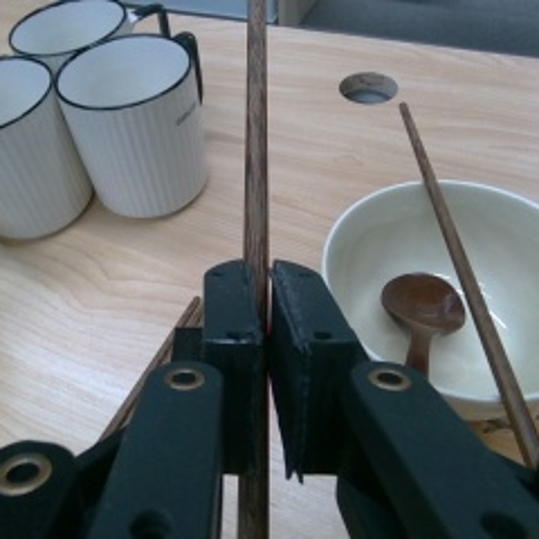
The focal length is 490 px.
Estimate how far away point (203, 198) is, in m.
0.359
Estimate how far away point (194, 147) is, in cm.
32.3
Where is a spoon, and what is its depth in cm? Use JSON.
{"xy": [421, 308], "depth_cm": 24.7}
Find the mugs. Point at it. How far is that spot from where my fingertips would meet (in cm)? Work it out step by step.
Where the fingertips would meet: pixel (254, 297), depth ≈ 11.2 cm
Mugs: pixel (66, 111), depth ≈ 29.3 cm
Forward = object depth - fingertip depth = 29.3 - 11.2 = 18.1 cm
Right of the fingertips ≈ -9.9 cm
Down from the fingertips ≈ -10.2 cm
Total distance = √(forward² + right² + down²) = √(18.1² + (-9.9)² + (-10.2)²) = 23.0 cm
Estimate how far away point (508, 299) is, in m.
0.252
